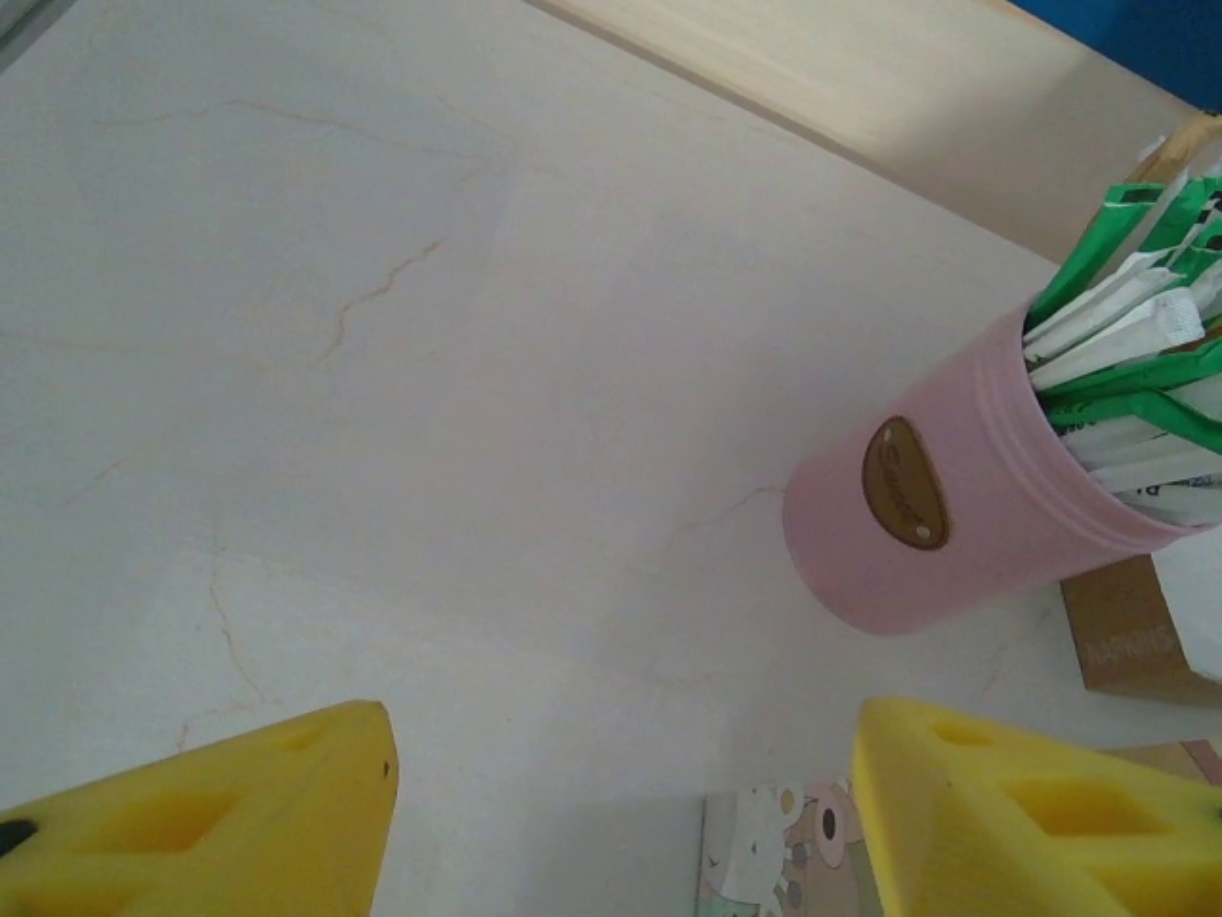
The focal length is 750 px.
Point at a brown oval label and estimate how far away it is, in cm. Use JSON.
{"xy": [902, 486], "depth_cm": 30.8}
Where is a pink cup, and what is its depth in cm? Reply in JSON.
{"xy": [951, 505], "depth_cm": 28.9}
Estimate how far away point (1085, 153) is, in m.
0.526
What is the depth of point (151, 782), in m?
0.071
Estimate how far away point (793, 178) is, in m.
0.511
